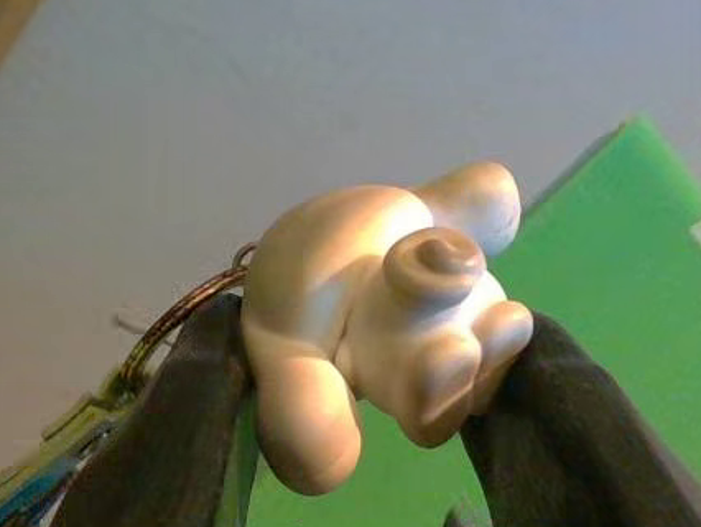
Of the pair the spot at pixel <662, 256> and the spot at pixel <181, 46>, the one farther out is the spot at pixel <662, 256>.
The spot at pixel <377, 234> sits 3.5 in from the camera.
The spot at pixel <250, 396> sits 3.3 in from the camera.
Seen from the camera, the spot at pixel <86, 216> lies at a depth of 15.4 in.
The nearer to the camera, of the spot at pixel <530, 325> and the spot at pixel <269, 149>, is the spot at pixel <530, 325>.
